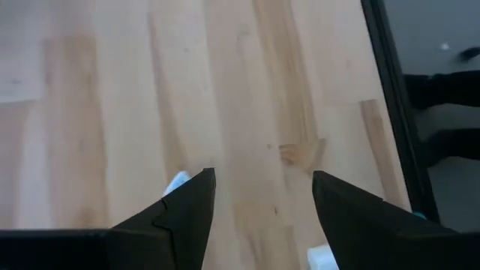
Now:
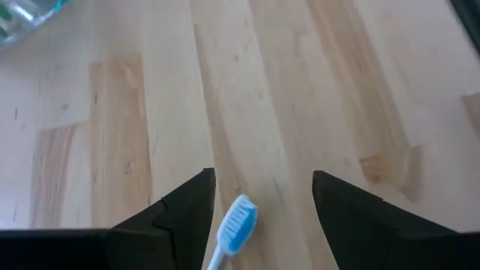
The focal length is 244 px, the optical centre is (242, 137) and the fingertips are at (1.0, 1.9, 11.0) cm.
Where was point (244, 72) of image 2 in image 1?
[192, 64]
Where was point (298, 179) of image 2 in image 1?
[229, 160]
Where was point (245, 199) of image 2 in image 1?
[184, 175]
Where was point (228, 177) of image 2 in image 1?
[172, 156]
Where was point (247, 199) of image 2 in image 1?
[186, 174]
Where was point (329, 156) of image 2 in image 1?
[255, 142]
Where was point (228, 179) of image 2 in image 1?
[172, 157]
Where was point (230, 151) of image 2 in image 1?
[176, 134]
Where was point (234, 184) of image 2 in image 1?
[177, 161]
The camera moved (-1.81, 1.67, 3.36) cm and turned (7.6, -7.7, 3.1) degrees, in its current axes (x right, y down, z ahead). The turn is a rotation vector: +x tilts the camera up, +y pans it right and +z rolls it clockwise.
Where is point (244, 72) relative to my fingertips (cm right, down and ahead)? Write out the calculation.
Match in image 1: (192, 64)
Lens distortion: small
With the camera's turn undone = (192, 64) rotated by (-7.6, 7.7, -3.1) degrees = (224, 101)
Parallax in y = 101 - 72 = 29 px
Pixels from centre = 101 - 137 = -36 px
Depth = (focal length · move down - pixels from centre · move ahead) / parallax = (244 · 1.67 - (-36) · 3.36) / 29 = (407.48 - (-120.96)) / 29 = 528.44 / 29 = 18.2 cm
Right of the camera = (x - centre x) · depth / focal length = (244 - 242) · 18.2 / 244 = 0.1 cm
Down from the camera = (y - centre y) · depth / focal length = (72 - 137) · 18.2 / 244 = -4.8 cm
Offset = (right, down, depth) - fingertips = (0.1, -4.8, 18.2) - (1.0, 1.9, 11.0) = (-0.9, -6.7, 7.2) cm
If I closed now, would that point be between the fingertips? no
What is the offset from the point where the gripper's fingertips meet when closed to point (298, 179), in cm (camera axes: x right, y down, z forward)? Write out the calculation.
Match in image 1: (229, 160)
Lens distortion: small
With the camera's turn undone = (229, 160) rotated by (-7.6, 7.7, -3.1) degrees = (264, 193)
Parallax in x = 264 - 298 = -34 px
Pixels from centre = 264 - 242 = 22 px
Depth = (focal length · move right - pixels from centre · move ahead) / parallax = (244 · (-1.81) - 22 · 3.36) / (-34) = (-441.64 - 73.92) / (-34) = -515.56 / (-34) = 15.2 cm
Right of the camera = (x - centre x) · depth / focal length = (298 - 242) · 15.2 / 244 = 3.5 cm
Down from the camera = (y - centre y) · depth / focal length = (179 - 137) · 15.2 / 244 = 2.6 cm
Offset = (right, down, depth) - fingertips = (3.5, 2.6, 15.2) - (1.0, 1.9, 11.0) = (2.5, 0.7, 4.2) cm
If I closed now, would that point be between the fingertips? no
